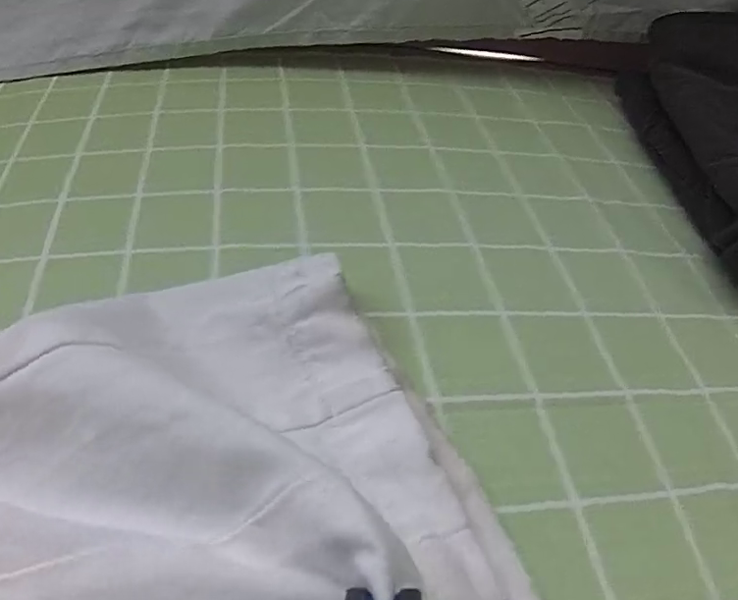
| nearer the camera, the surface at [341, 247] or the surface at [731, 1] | The surface at [341, 247] |
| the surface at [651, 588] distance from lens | 0.203 m |
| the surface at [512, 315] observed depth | 0.295 m |
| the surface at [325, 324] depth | 0.232 m |
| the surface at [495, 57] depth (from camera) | 0.517 m |
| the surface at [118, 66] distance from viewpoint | 0.459 m |
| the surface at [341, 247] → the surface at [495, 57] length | 0.274 m |
